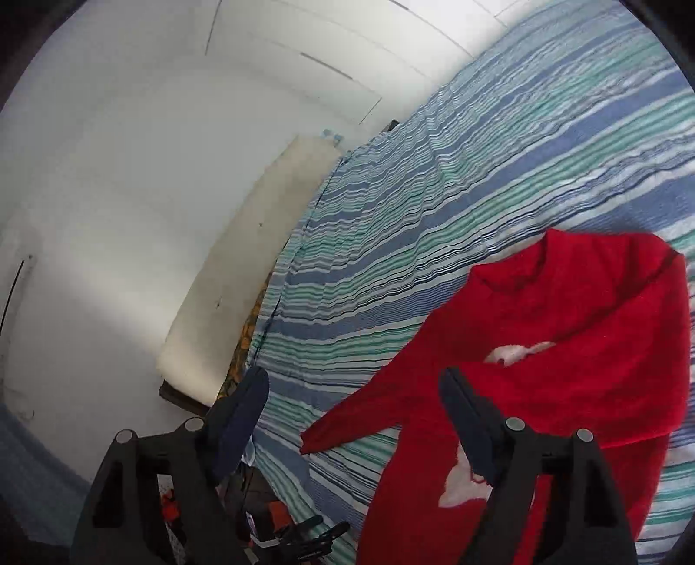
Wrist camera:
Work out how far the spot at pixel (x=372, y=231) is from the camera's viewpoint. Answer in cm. about 81.7 cm
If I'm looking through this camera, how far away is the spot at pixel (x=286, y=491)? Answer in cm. about 48.0 cm
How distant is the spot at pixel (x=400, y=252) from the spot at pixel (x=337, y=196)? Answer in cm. about 71.5 cm
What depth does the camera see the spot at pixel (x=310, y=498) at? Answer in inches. about 15.8 in
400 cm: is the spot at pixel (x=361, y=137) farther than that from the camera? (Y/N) N
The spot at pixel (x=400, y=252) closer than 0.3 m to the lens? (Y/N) N
